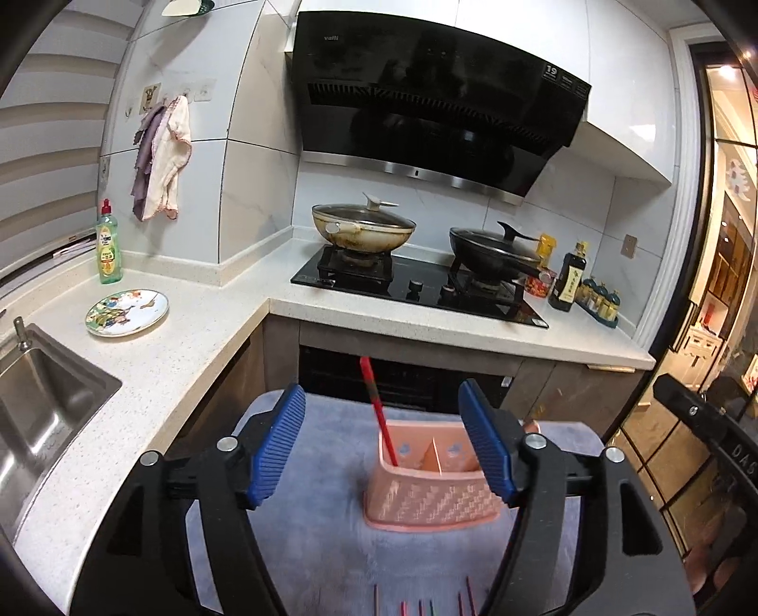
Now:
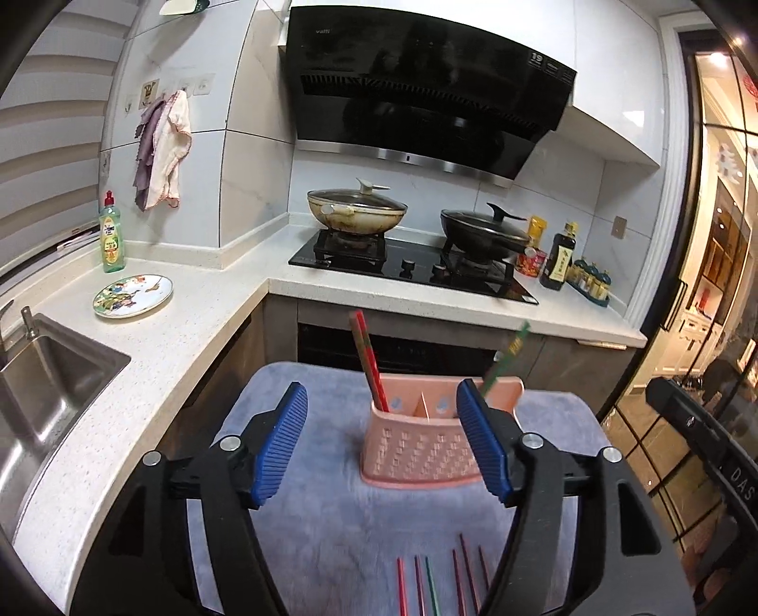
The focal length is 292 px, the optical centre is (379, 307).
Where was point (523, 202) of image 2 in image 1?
[533, 220]
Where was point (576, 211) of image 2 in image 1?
[585, 228]
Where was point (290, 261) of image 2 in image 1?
[292, 279]
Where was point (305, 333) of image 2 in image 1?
[306, 356]
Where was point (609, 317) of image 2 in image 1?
[617, 339]
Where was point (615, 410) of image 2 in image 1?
[620, 431]
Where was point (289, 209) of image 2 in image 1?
[293, 222]
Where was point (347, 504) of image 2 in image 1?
[349, 547]
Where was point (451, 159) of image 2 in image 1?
[460, 175]
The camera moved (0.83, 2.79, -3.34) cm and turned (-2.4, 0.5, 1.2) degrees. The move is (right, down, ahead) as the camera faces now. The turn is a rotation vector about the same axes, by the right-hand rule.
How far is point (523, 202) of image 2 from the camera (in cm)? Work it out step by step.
Match in image 1: (533, 220)
Lens distortion: too large to triangulate
Depth by eye ≈ 113.4 cm
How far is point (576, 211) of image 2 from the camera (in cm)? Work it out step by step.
Match in image 1: (585, 228)
Lens distortion: too large to triangulate
Depth by eye ≈ 113.1 cm
